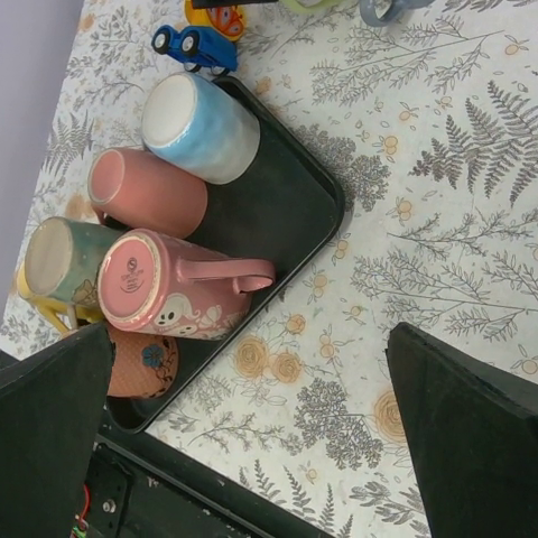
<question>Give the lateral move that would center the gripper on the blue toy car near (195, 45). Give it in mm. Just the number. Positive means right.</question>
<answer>-56</answer>
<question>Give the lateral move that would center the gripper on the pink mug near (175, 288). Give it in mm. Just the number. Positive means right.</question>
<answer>-59</answer>
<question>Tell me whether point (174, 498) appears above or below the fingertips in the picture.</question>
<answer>Below.</answer>
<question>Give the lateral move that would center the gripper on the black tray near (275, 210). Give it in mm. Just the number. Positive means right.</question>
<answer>23</answer>
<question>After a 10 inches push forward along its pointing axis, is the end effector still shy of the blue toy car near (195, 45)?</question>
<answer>Yes.</answer>
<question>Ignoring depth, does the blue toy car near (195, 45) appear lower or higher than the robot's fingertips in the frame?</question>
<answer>Higher.</answer>
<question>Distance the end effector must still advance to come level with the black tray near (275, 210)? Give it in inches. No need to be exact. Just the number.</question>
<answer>10</answer>
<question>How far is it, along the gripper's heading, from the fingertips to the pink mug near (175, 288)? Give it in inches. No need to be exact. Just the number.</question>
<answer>6</answer>
